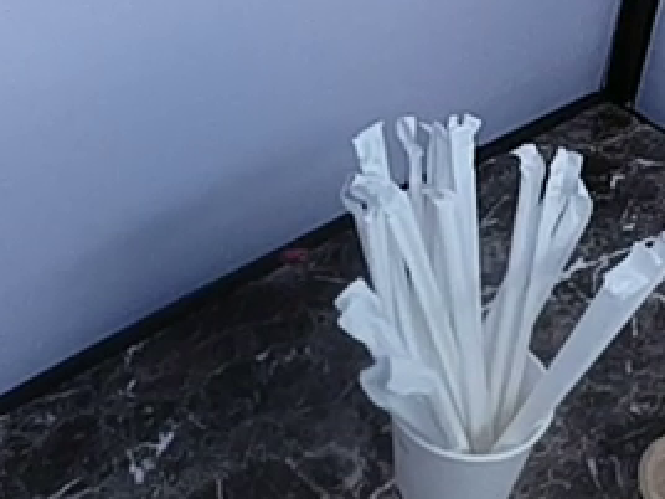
Looking at this photo, what's the depth of the surface at [504, 299], in m?
Answer:
0.430 metres.
I need the actual distance from the surface at [254, 378] to the surface at [504, 433], not the on-screen one. Use m.
Answer:
0.211 metres.
Need the farther of the surface at [83, 83] and the surface at [88, 323] from the camera.
Answer:
The surface at [88, 323].
Quick one: depth of the surface at [254, 378], in m?
Answer:
0.578 metres.
Report the depth value at the surface at [435, 172]. Use m.
Answer:
0.398 metres.
Roughly how far is the surface at [88, 323] from the surface at [435, 172] in the actual scene, in m?
Answer:
0.324 metres.
how far away is the surface at [504, 433] from the camera in this shot
Use m.
Answer:
0.423 metres.
